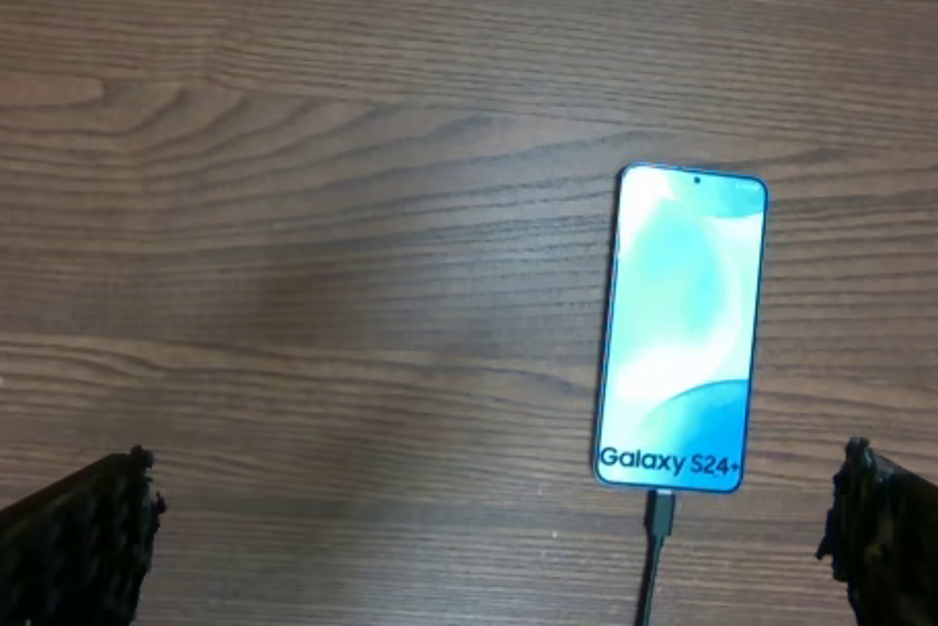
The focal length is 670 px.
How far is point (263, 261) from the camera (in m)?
0.320
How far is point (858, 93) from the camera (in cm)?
34.7
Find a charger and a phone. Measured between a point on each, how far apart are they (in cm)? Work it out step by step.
Charger: at (655, 528), depth ≈ 32.5 cm
Phone: at (686, 327), depth ≈ 32.8 cm
Difference in the image plane ≈ 9.9 cm
Depth difference = 32.8 - 32.5 = 0.3 cm
Straight-line distance = sqrt(difference in the image plane^2 + depth difference^2) = sqrt(9.9^2 + 0.3^2) = 9.9 cm
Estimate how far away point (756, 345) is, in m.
0.332
